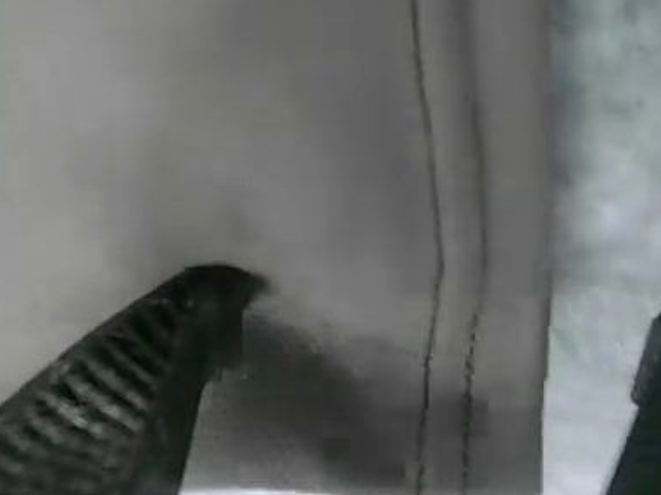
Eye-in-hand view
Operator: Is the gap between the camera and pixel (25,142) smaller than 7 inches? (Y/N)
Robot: Y
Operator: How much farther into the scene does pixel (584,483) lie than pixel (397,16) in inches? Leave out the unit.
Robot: 2.4
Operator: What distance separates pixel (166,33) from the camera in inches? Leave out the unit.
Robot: 4.1
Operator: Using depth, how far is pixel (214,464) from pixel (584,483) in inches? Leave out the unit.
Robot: 2.9
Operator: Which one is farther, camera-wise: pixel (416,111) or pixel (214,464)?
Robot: pixel (214,464)
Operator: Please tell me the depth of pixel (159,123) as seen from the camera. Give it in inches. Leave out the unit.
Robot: 4.4
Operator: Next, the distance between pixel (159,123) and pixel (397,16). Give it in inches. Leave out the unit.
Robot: 1.5
